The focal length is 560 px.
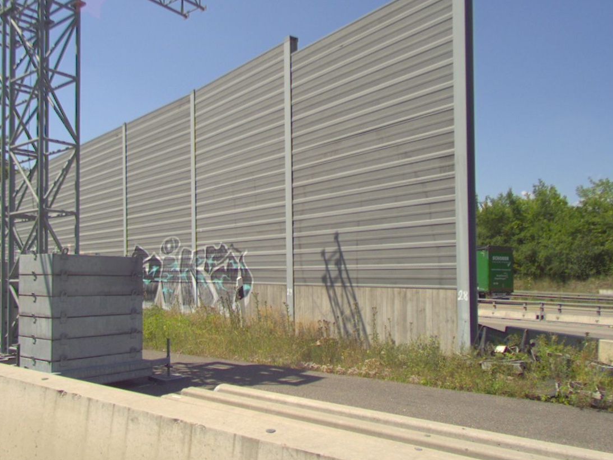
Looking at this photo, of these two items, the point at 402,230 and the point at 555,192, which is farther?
the point at 555,192

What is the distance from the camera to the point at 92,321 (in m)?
6.20

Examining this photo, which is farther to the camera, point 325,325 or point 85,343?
point 325,325

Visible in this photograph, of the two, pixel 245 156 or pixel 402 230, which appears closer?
pixel 402 230

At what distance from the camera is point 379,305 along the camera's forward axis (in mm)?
9703

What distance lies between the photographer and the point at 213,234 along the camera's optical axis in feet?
45.5

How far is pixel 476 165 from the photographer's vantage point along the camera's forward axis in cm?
864

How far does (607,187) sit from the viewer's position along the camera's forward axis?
162 feet

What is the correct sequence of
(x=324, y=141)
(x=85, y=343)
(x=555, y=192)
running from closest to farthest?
1. (x=85, y=343)
2. (x=324, y=141)
3. (x=555, y=192)

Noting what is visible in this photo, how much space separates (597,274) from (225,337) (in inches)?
1738

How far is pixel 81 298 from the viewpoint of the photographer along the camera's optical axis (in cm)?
608

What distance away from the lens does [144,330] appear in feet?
22.8

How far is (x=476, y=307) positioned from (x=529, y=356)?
114cm

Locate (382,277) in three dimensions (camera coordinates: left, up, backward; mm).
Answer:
(-1248, -785, -9626)

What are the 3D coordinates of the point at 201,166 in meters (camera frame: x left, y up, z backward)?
(2.72, 1.60, -14.32)

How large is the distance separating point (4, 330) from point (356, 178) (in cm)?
637

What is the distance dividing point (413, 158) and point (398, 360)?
3108mm

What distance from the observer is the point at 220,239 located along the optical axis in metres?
13.6

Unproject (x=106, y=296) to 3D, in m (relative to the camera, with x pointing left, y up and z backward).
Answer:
(2.38, -0.76, -6.38)

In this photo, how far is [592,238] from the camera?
47.0 metres

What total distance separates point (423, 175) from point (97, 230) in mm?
13363

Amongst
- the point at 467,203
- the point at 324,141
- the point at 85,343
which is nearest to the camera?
the point at 85,343

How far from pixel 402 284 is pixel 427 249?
703 millimetres
